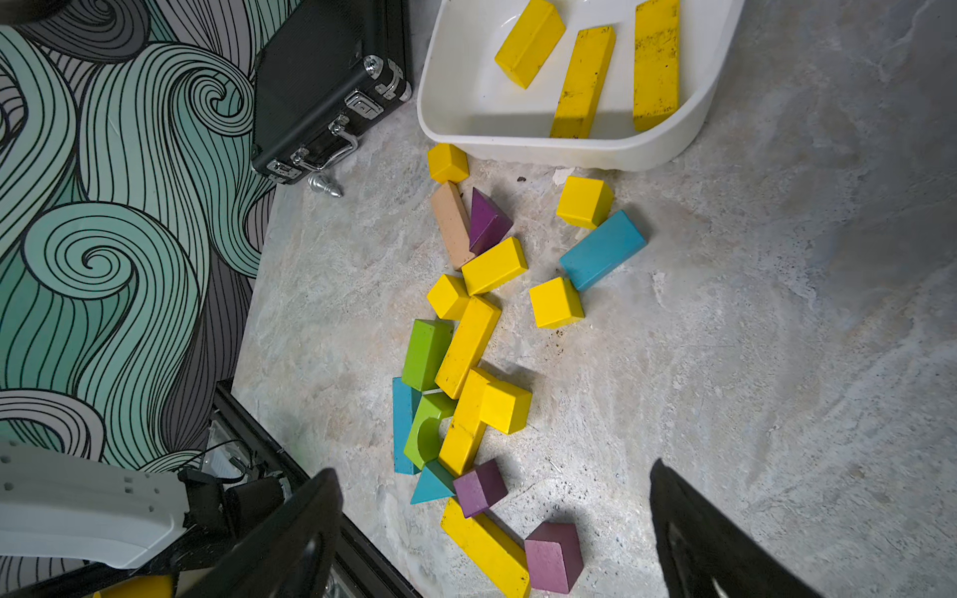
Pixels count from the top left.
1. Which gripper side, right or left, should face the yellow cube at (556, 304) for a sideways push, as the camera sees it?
right
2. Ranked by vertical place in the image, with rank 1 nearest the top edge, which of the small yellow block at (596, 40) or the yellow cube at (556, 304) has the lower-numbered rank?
the small yellow block
